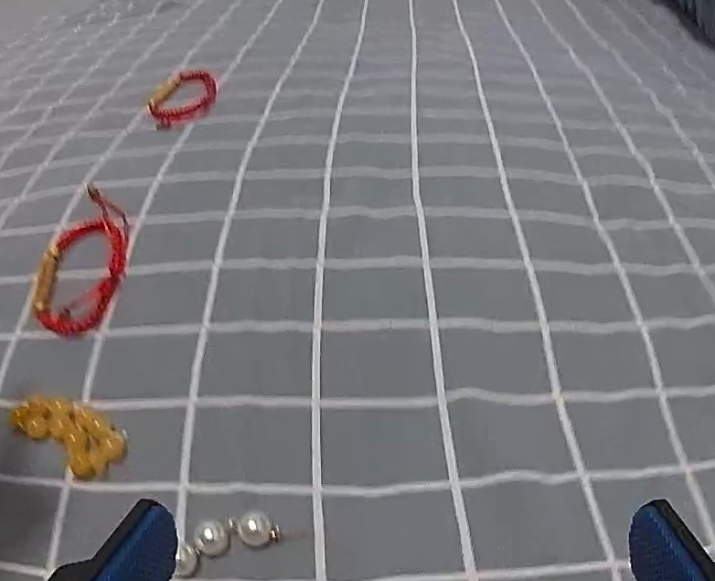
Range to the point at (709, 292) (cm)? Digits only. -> 24.9
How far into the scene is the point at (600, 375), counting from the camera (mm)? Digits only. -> 218
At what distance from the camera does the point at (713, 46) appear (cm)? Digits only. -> 56.3
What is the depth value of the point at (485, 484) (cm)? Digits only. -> 18.7
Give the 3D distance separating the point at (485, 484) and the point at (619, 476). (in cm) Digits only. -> 5.2
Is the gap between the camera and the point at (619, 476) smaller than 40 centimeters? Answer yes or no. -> Yes
